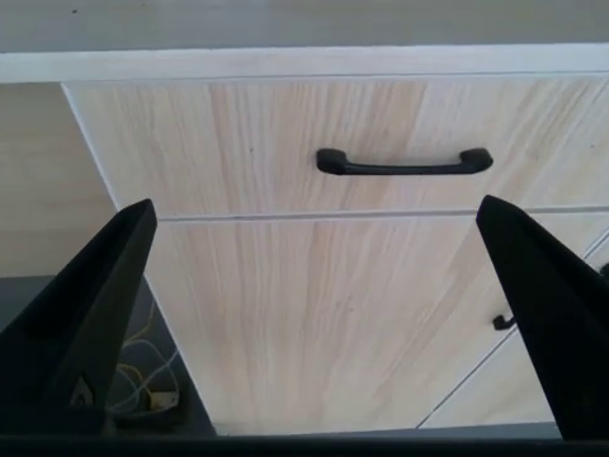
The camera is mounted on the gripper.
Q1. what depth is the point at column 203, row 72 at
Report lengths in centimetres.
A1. Around 25.9 cm.

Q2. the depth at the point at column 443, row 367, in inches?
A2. Approximately 27.5 in.

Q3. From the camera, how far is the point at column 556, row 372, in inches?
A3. Its depth is about 3.6 in.

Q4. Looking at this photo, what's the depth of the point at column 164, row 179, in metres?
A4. 0.330 m.

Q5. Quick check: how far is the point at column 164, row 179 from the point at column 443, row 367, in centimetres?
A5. Approximately 57.1 cm.

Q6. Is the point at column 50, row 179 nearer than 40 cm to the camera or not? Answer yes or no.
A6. No.

